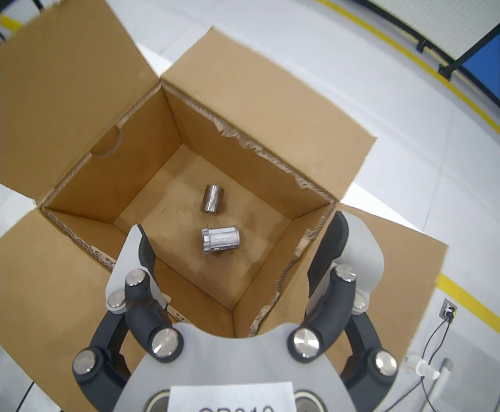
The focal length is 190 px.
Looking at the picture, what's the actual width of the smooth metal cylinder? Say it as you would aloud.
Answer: four centimetres
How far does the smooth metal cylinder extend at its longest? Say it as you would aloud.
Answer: six centimetres
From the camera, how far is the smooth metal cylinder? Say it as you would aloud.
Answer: thirty-six centimetres
